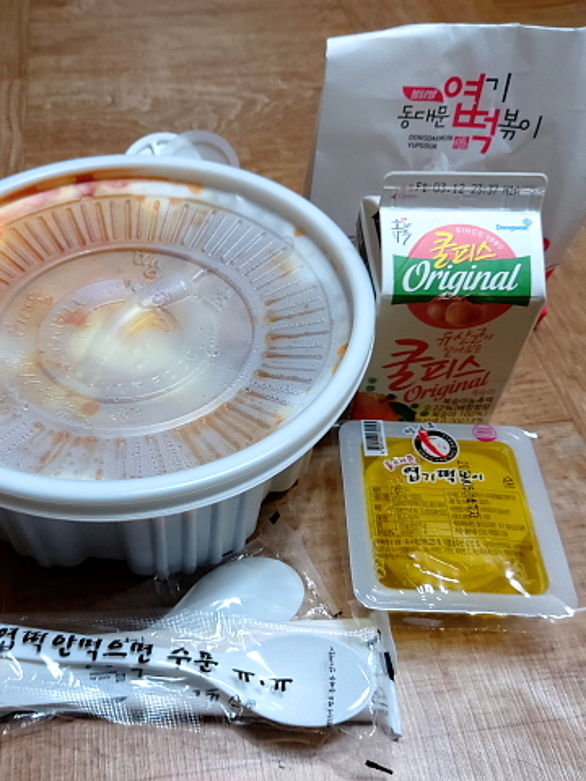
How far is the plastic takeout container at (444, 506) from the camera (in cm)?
33.6
